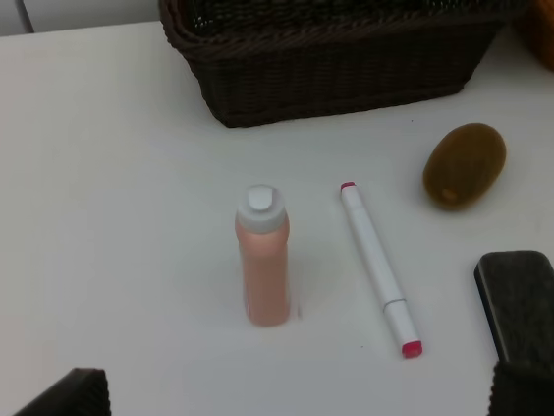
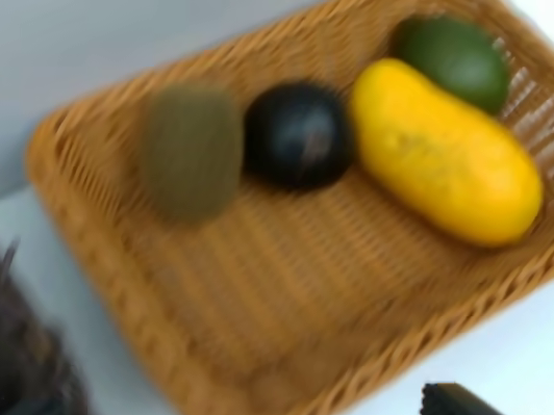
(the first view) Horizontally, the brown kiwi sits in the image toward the right.
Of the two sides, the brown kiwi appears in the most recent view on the left.
